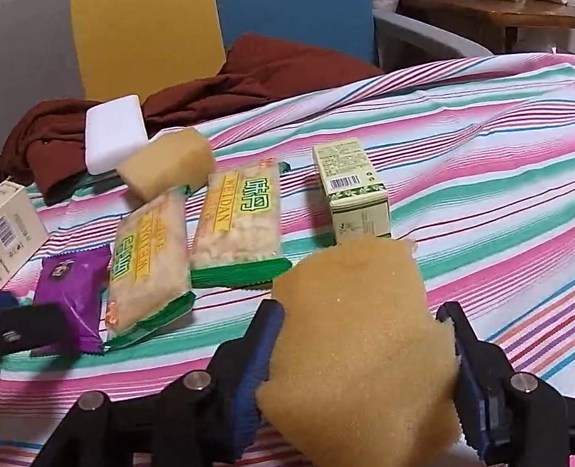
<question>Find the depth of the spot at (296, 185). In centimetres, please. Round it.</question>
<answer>25 cm.</answer>
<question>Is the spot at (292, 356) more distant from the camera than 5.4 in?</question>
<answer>No.</answer>
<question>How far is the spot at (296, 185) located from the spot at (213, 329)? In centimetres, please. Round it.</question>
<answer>12 cm.</answer>
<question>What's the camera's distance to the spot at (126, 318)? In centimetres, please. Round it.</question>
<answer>17 cm.</answer>
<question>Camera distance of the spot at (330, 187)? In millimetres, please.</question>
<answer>192 mm.</answer>
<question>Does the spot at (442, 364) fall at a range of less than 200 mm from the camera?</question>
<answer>Yes.</answer>
